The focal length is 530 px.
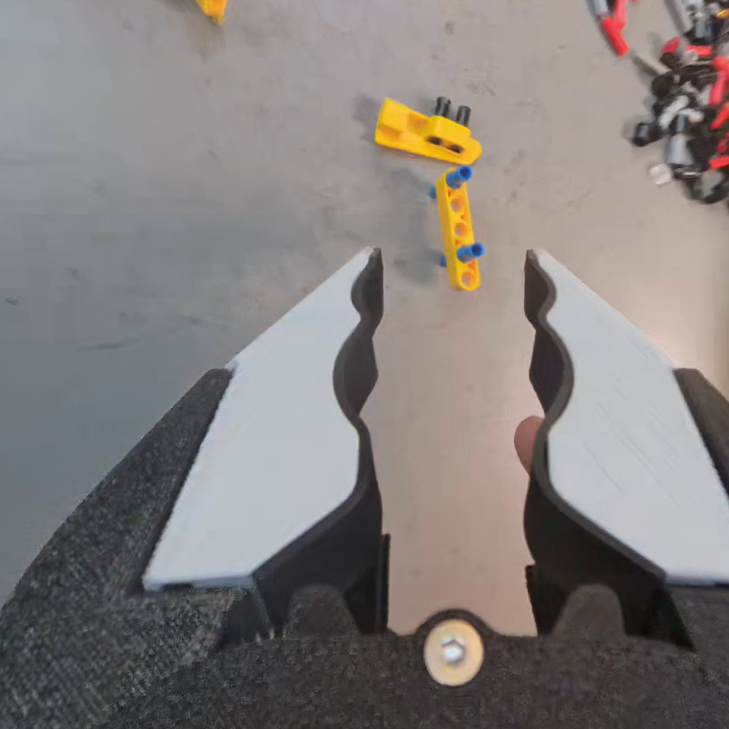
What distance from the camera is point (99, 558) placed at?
0.07 meters

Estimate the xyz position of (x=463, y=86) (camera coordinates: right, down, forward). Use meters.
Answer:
(0.037, -0.102, 0.181)

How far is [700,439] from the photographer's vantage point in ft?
0.24

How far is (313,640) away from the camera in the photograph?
57 millimetres

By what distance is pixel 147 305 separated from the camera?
0.16m

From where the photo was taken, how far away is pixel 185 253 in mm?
162

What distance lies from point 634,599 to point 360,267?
3.33 inches

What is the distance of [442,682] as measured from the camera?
5.4 cm

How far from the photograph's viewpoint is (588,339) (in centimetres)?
9.4

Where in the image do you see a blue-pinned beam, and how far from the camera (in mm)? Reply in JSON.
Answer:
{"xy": [458, 228], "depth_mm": 172}

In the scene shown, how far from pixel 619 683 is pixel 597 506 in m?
0.02

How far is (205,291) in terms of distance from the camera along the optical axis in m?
0.16

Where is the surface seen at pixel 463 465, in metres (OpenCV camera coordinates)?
(0.036, 0.034, 0.186)

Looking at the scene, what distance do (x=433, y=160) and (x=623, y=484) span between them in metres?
0.14

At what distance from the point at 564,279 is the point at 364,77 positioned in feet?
0.35
